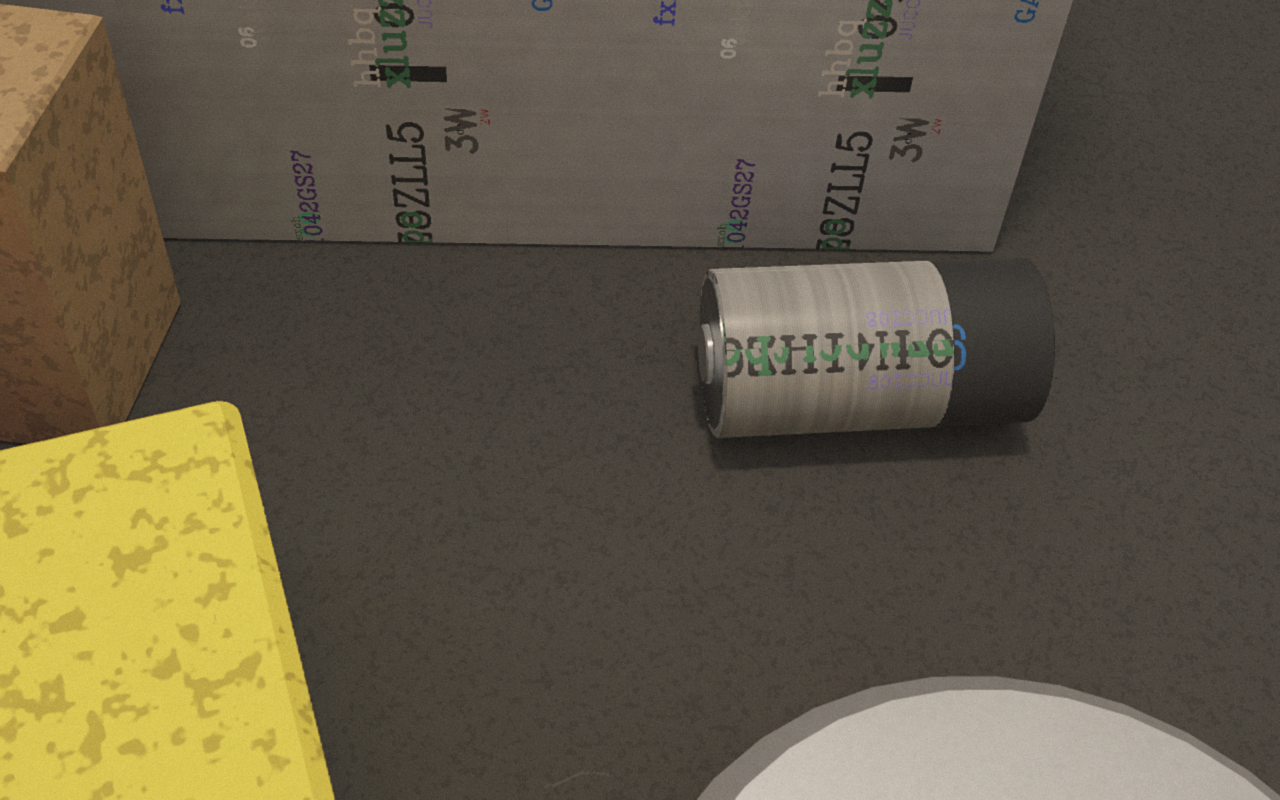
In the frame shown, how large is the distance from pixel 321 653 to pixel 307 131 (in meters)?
0.086

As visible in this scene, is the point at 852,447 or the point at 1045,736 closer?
the point at 1045,736

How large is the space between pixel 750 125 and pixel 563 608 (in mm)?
85

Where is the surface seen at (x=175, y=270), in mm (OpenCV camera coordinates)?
(-79, -22, 249)

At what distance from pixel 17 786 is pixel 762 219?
15.2 centimetres

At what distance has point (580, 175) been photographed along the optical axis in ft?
0.804

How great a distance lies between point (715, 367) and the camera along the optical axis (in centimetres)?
22.1

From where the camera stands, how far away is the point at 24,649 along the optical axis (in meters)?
0.159

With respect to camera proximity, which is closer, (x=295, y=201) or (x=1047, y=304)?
(x=1047, y=304)

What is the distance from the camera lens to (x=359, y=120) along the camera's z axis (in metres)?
0.235

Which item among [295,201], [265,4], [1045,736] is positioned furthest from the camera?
[295,201]

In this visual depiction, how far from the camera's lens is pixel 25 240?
0.619ft

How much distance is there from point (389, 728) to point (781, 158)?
0.112 m

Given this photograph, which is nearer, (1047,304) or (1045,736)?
(1045,736)

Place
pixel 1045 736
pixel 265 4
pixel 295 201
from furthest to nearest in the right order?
pixel 295 201 → pixel 265 4 → pixel 1045 736

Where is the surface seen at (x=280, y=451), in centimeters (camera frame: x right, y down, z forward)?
(-5.5, 0.8, 22.5)

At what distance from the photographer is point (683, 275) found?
254mm

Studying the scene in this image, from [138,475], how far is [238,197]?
0.275 ft

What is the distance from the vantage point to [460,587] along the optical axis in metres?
0.211

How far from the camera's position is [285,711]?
156 millimetres

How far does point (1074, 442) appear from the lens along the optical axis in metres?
0.234

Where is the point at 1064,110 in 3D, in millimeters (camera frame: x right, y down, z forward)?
(84, -57, 290)

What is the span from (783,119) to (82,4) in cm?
10.9
